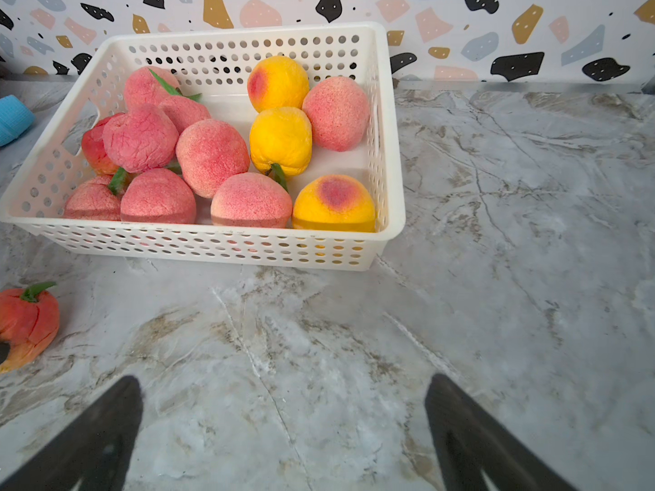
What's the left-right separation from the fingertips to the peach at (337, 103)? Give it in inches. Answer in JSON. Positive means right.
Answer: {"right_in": 2.0}
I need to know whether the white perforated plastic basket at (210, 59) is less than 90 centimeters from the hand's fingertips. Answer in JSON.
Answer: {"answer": true}
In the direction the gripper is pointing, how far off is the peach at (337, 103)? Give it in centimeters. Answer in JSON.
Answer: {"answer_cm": 25.6}
